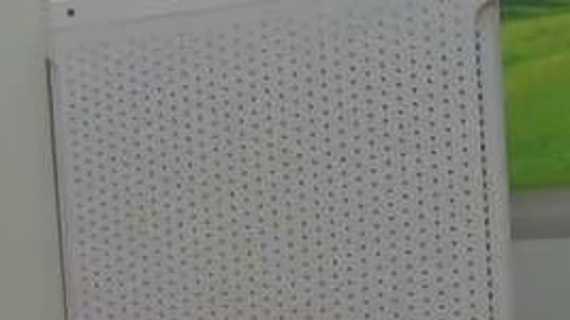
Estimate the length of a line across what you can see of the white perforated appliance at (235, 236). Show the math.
Real size ≈ 53.2 cm
Opposite edges: (65, 245), (506, 222)
Size in the image = sqrt((506 - 65)^2 + (245 - 222)^2) = 442 px
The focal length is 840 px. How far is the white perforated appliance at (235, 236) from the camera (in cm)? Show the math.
Distance = focal length * real size / size in the image = 840 * 53.2 / 442 = 101.1 cm
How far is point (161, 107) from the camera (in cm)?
102.3
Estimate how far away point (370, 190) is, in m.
0.958
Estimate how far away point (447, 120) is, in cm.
92.8
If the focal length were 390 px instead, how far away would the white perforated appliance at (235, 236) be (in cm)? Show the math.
Distance = focal length * real size / size in the image = 390 * 53.2 / 442 = 46.9 cm
